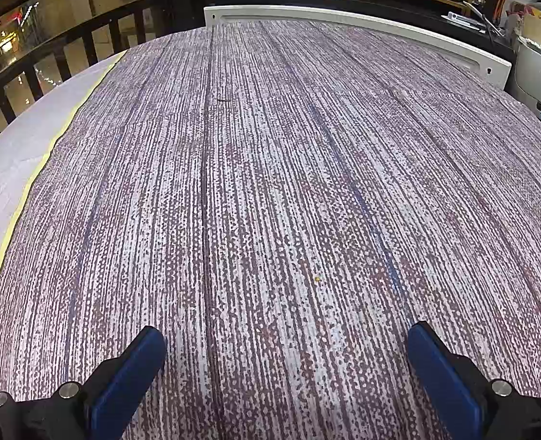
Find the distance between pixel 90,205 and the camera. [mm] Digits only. 173
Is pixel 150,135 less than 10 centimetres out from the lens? No.
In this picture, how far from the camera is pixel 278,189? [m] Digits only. 0.169
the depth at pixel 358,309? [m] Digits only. 0.119
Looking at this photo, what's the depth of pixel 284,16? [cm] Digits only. 60.7
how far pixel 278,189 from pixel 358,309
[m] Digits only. 0.082
